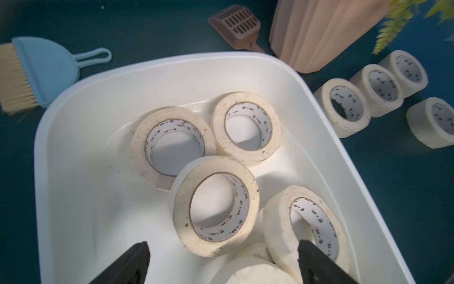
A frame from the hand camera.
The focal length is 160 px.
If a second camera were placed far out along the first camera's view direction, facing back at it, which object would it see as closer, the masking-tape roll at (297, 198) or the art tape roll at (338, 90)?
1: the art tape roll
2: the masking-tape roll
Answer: 1: the art tape roll
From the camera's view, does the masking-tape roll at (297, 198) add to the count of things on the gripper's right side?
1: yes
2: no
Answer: 1: yes
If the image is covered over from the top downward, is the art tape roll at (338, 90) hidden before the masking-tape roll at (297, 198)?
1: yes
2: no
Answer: 1: yes
